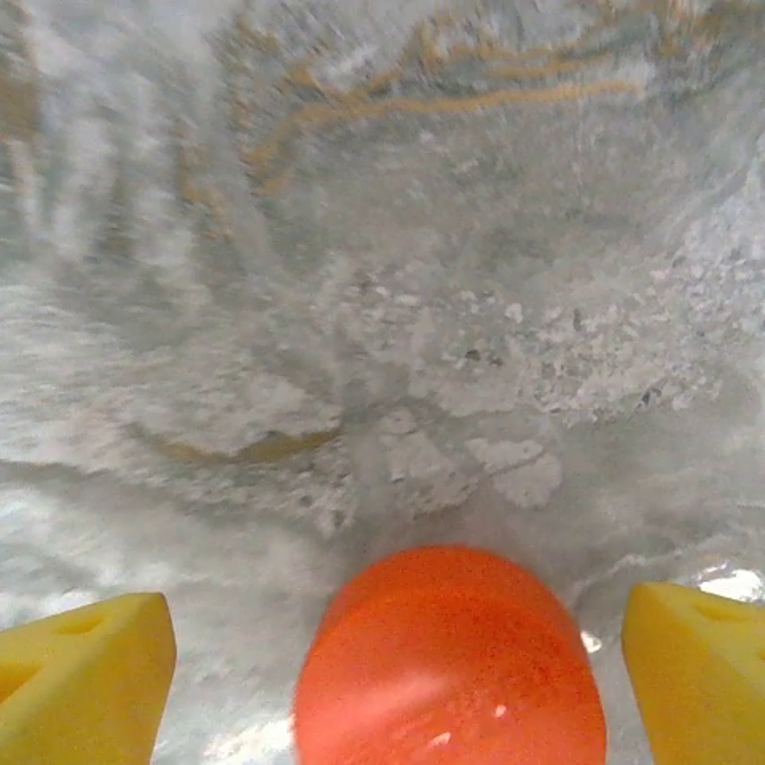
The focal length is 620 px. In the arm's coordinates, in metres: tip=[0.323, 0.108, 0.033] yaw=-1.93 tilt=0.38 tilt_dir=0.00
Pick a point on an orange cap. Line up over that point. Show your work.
Orange cap: pixel (450, 662)
Spot straight below the gripper: (401, 607)
Gap right in the image: about 0.009 m
Gap up in the image: about -0.009 m
Image right, in the arm's axes = (cos(yaw), sin(yaw)) = (cos(-1.93), sin(-1.93)) = (-0.352, -0.936)
Image up, in the arm's axes = (-sin(yaw), cos(yaw)) = (0.936, -0.352)
Move = gap right * image right + gap up * image up = 0.009 * (-0.352, -0.936) + (-0.009) * (0.936, -0.352) = (-0.012, -0.005) m
New position = tip + move = (0.323, 0.108) + (-0.012, -0.005) = (0.311, 0.103) m
Length of the move = sqrt((-0.012)^2 + (-0.005)^2) = 0.013 m
Lined up before the move (within 0.02 m)? 0.013 < 0.02, so yes
